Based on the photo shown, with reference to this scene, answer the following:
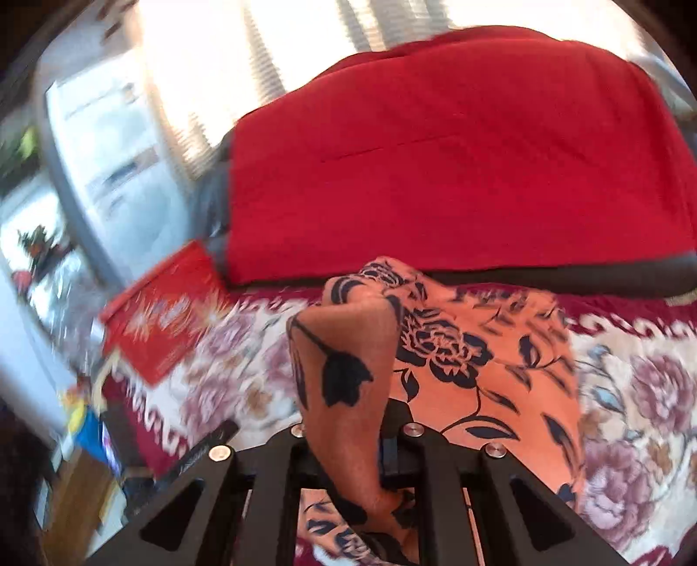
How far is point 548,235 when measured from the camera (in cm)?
31.6

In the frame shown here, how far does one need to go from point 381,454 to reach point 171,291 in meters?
0.545

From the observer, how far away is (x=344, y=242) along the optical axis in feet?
1.586

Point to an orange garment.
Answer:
[479,370]

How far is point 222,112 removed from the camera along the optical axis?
2.419 ft

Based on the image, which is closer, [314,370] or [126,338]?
[314,370]

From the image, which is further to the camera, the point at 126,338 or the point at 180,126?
the point at 180,126

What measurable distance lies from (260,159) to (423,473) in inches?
26.13

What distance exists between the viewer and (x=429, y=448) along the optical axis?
68 mm

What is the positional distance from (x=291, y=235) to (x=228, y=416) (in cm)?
37.1

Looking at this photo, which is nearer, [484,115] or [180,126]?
[484,115]

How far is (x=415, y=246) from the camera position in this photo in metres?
0.425

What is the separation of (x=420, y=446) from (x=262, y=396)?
0.962 feet

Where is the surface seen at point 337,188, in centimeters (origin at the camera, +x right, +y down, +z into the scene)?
(-2.7, -21.7, 47.1)

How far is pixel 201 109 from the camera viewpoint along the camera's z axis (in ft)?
2.378

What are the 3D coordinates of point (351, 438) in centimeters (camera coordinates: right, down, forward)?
(0.0, 3.5, 6.4)

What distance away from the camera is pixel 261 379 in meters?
0.345

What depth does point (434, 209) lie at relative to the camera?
39.8cm
